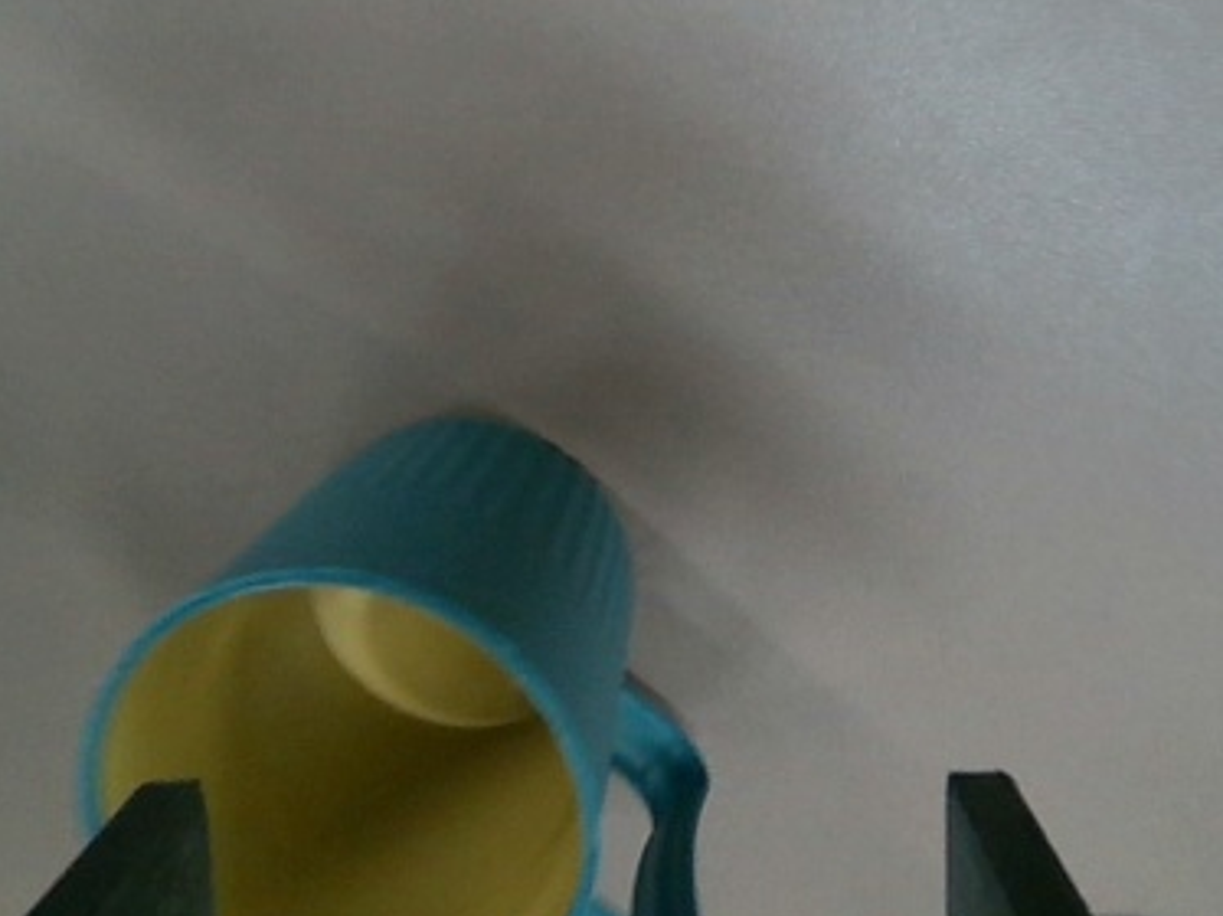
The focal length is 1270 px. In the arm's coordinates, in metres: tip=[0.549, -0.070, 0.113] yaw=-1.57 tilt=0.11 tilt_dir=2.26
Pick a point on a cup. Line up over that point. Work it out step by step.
Cup: at (426, 698)
Where the gripper would land: (653, 515)
Offset right in the picture ≈ -0.051 m
Offset up in the picture ≈ -0.042 m
Picture right, in the arm's axes = (cos(yaw), sin(yaw)) = (cos(-1.57), sin(-1.57)) = (0.001, -1.000)
Picture up, in the arm's axes = (-sin(yaw), cos(yaw)) = (1.000, 0.001)
Move = offset right × picture right + offset up × picture up = -0.051 × (0.001, -1.000) + (-0.042) × (1.000, 0.001) = (-0.042, 0.051) m
New position = tip + move = (0.549, -0.070) + (-0.042, 0.051) = (0.507, -0.019) m
Length of the move = √((-0.042)² + 0.051²) = 0.066 m
Already lined up (within 0.02 m)? 0.066 ≥ 0.02, so no
